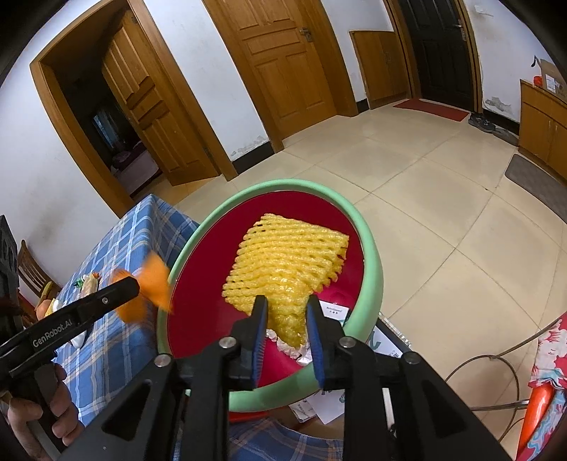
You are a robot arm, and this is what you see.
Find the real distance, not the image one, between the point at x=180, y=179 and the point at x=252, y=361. 2.39 metres
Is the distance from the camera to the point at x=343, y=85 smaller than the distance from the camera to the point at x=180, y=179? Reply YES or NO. YES
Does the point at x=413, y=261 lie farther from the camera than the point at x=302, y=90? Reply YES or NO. NO
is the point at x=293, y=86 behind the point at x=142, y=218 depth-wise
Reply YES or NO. YES
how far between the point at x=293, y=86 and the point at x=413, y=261 1.79 metres
